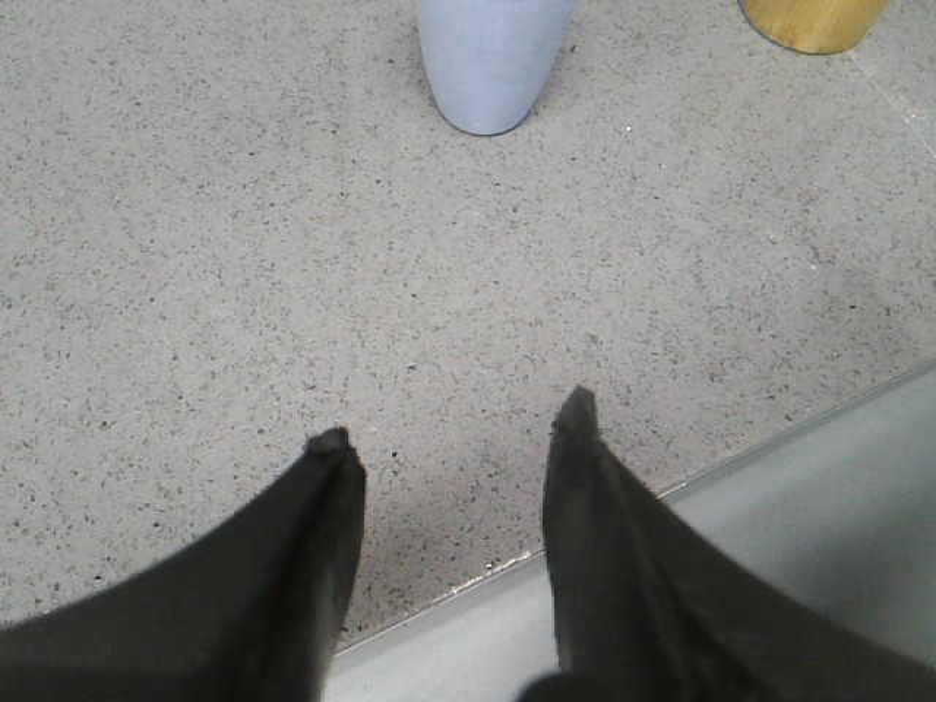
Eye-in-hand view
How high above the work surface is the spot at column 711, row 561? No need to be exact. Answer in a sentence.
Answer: Relative to the work surface, the height of the spot at column 711, row 561 is 0.23 m.
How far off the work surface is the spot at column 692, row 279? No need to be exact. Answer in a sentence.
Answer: Measured up from the work surface, the spot at column 692, row 279 is at 0.00 m.
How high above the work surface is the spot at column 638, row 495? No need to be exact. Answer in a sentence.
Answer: Measured up from the work surface, the spot at column 638, row 495 is at 0.22 m.
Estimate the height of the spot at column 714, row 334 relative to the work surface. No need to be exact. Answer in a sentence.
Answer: Measured up from the work surface, the spot at column 714, row 334 is at 0.00 m.
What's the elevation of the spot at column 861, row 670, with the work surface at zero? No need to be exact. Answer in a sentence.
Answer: Measured up from the work surface, the spot at column 861, row 670 is at 0.25 m.
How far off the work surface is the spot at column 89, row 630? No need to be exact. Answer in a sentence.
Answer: Relative to the work surface, the height of the spot at column 89, row 630 is 0.25 m.
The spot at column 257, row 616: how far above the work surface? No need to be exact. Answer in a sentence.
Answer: Measured up from the work surface, the spot at column 257, row 616 is at 0.24 m.
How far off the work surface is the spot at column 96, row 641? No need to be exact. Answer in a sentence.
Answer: Relative to the work surface, the height of the spot at column 96, row 641 is 0.25 m.
